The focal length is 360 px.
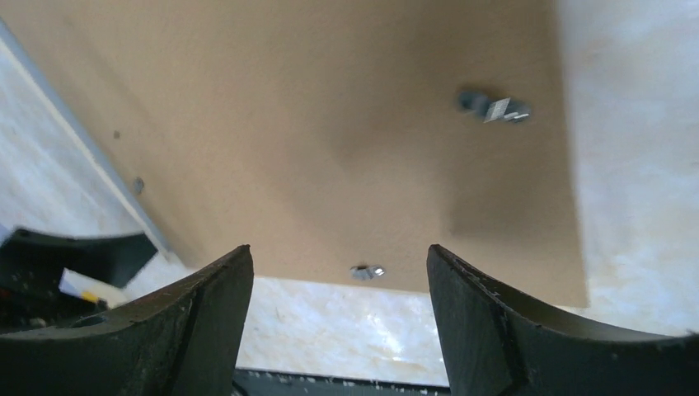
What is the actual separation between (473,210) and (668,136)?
0.068 m

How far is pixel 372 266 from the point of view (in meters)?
0.197

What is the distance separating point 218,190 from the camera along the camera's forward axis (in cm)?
22.2

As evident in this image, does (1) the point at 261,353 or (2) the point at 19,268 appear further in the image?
(1) the point at 261,353

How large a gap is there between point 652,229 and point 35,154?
1.755 ft

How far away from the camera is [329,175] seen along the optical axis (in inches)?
6.75

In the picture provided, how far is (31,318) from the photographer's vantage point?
28.3cm

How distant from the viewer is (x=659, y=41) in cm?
10.5

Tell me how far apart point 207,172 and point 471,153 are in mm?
158

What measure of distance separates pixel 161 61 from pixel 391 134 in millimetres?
128

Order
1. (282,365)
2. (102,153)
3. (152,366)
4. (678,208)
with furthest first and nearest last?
(282,365), (102,153), (678,208), (152,366)

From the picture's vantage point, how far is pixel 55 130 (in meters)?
0.333

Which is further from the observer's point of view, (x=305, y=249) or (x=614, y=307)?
(x=305, y=249)

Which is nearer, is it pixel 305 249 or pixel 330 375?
pixel 305 249

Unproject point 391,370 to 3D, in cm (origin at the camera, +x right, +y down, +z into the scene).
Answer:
(3.6, 14.6, 30.6)

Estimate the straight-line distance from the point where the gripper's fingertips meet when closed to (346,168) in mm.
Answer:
38

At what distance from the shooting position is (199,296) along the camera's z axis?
0.299 feet

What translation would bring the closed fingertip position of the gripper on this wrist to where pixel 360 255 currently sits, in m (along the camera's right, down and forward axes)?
(0.010, 0.010, 0.047)

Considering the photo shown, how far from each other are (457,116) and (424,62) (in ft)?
0.073

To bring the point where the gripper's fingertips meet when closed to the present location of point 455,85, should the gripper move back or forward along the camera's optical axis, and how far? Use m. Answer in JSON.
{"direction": "back", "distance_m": 0.027}

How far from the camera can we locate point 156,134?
0.221 m

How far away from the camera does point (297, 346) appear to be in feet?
1.221

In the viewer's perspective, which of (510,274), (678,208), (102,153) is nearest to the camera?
(678,208)

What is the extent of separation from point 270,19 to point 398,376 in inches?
11.46

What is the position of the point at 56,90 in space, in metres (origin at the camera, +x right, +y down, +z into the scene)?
(-0.217, -0.081, 0.260)

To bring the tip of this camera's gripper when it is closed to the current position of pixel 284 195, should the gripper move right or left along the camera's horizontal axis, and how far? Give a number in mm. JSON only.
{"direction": "left", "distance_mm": 32}

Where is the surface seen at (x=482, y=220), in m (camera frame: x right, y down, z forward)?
(0.056, 0.008, 0.150)
